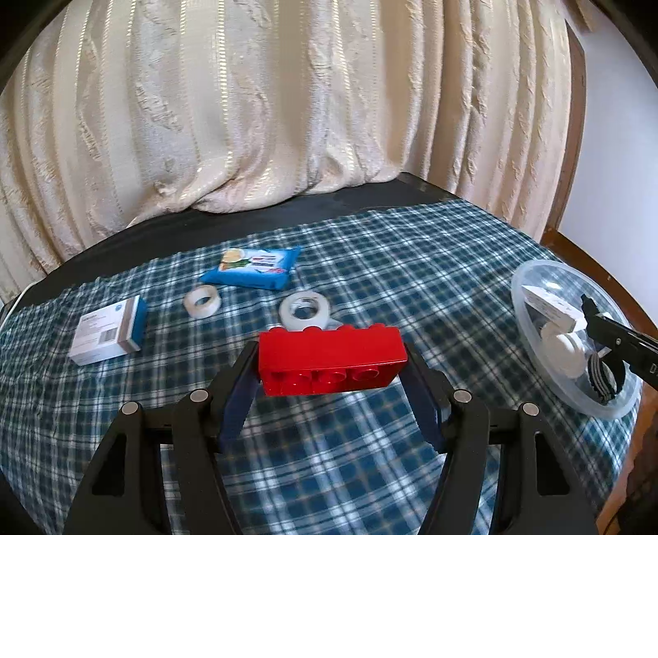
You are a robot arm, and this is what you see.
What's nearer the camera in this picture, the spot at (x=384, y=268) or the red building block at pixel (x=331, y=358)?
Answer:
the red building block at pixel (x=331, y=358)
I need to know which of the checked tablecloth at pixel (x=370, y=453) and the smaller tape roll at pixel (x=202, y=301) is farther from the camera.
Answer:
the smaller tape roll
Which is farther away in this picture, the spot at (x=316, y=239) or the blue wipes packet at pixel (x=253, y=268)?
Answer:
the spot at (x=316, y=239)
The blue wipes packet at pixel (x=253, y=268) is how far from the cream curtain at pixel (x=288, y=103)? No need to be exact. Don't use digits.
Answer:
twelve inches
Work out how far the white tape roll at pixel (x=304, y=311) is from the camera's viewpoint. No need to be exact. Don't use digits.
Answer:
nine inches
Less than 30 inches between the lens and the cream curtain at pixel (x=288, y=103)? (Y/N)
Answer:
Y
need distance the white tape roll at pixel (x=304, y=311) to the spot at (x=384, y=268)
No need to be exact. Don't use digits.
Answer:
four inches
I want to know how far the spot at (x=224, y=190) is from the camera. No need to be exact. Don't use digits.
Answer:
sixteen inches
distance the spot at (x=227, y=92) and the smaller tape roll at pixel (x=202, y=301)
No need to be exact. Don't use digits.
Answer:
fourteen inches
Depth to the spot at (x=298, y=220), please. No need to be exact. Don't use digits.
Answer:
fifteen inches
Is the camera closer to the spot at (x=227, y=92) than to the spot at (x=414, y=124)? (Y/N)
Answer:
Y
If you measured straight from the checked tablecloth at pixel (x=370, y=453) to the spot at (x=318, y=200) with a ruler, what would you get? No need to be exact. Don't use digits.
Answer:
sixteen inches
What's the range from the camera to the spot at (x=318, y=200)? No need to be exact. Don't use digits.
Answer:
seventeen inches
